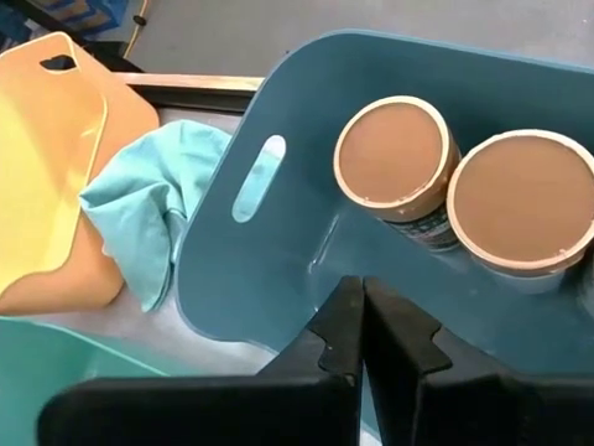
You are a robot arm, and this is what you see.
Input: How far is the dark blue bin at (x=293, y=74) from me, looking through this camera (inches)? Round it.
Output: 9 in
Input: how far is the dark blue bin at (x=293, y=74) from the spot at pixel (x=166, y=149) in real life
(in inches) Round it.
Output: 8 in
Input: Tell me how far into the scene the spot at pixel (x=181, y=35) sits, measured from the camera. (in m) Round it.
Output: 2.04 m
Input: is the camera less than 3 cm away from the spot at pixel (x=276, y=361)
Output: no
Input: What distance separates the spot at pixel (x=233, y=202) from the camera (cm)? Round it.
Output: 25 cm
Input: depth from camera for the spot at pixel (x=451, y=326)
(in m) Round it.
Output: 0.26 m
